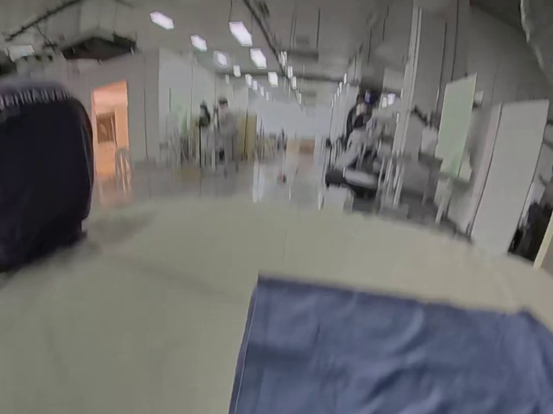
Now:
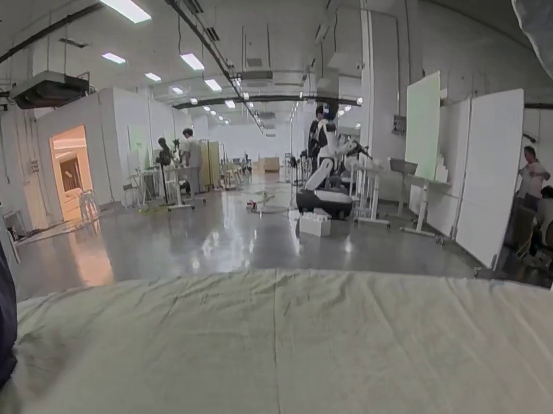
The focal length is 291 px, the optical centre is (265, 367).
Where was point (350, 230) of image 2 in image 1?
[372, 210]
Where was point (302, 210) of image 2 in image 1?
[328, 186]
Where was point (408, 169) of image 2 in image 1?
[434, 164]
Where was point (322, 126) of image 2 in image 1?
[361, 112]
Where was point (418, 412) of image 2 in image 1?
[387, 273]
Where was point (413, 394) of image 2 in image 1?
[386, 266]
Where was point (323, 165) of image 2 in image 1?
[353, 146]
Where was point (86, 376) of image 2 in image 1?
[153, 235]
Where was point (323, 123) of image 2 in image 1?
[362, 108]
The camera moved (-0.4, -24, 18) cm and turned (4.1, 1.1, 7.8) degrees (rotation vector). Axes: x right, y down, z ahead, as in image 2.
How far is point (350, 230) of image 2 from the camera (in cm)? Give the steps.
Match in image 1: (372, 210)
Lens distortion: too large to triangulate
Depth by eye ≈ 299.0 cm
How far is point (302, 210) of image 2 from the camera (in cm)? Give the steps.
Match in image 1: (328, 186)
Lens distortion: too large to triangulate
Depth by eye ≈ 331.8 cm
